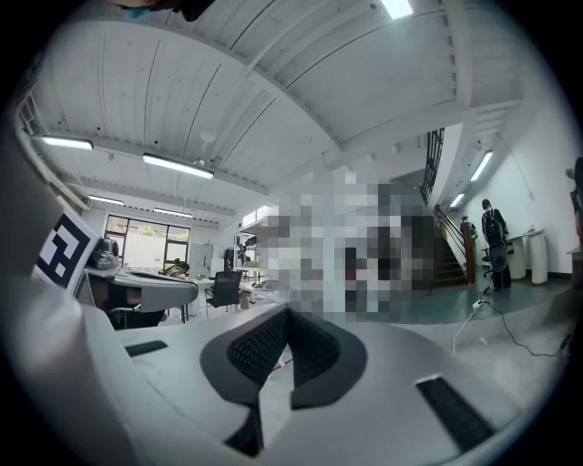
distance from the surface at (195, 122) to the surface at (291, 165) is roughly 1.56 m
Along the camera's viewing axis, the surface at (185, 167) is 1.60 m out.
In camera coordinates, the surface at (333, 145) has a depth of 1.63 m.
